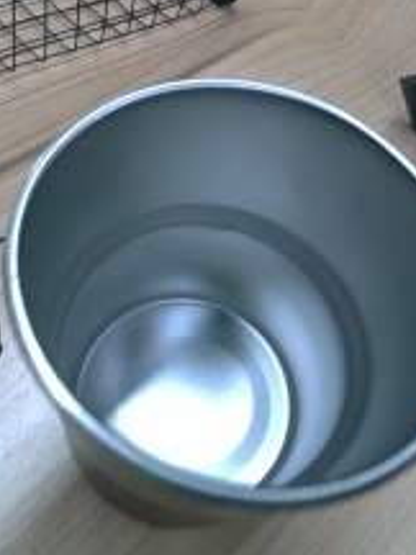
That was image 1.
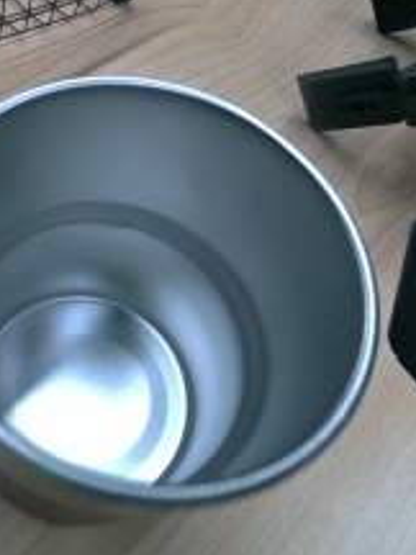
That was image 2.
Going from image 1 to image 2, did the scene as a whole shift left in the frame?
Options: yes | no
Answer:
yes
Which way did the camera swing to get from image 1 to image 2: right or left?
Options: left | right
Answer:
right
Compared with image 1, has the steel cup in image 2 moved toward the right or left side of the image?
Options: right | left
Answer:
left
